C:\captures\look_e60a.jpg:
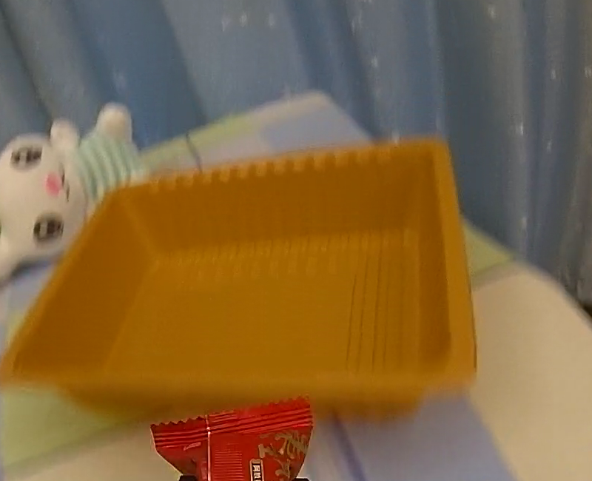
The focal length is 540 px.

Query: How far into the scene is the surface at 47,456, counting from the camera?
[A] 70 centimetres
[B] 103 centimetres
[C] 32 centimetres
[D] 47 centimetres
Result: C
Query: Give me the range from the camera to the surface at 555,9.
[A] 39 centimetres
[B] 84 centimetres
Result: B
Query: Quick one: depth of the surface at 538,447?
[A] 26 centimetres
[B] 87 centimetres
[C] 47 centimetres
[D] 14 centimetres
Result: A
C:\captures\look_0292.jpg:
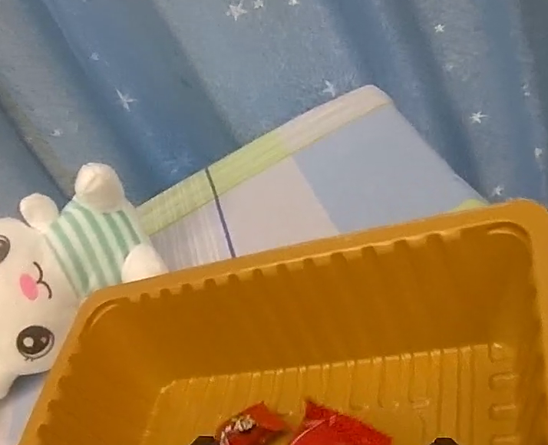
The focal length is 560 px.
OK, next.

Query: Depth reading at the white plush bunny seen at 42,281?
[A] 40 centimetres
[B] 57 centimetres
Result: A
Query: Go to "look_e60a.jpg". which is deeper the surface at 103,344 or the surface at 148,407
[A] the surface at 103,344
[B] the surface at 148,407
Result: A
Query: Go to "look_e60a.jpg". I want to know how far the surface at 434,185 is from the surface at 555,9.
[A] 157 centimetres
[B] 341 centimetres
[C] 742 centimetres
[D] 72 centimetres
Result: D
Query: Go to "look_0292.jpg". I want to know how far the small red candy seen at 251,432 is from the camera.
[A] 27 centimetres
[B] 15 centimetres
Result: A
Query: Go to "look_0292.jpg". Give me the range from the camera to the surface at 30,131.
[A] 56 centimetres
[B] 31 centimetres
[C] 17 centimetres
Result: A
